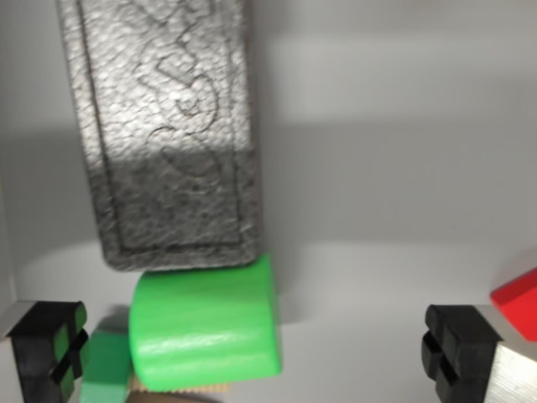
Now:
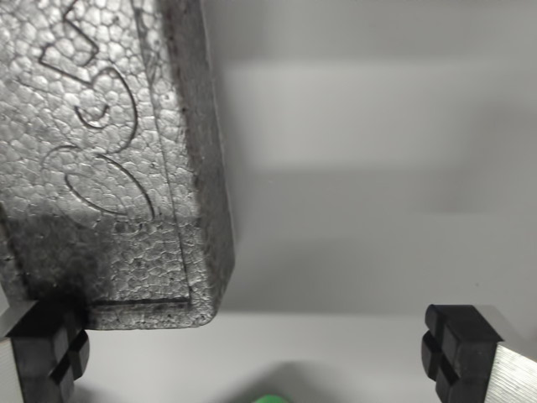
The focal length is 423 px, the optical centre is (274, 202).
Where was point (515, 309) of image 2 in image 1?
[473, 251]
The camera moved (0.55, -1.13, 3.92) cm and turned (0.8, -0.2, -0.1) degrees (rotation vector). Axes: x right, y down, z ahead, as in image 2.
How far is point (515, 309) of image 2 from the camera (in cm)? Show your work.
In image 1: (473, 251)
Lens distortion: small
Corrected for the turn = (473, 251) rotated by (-0.8, 0.2, 0.1) degrees = (475, 257)
Parallax in y = 257 - 309 = -52 px
Pixels from centre = 257 - 202 = 55 px
Depth = (focal length · move down - pixels from centre · move ahead) / parallax = (423 · (-1.13) - 55 · 3.92) / (-52) = (-477.99 - 215.6) / (-52) = -693.59 / (-52) = 13.3 cm
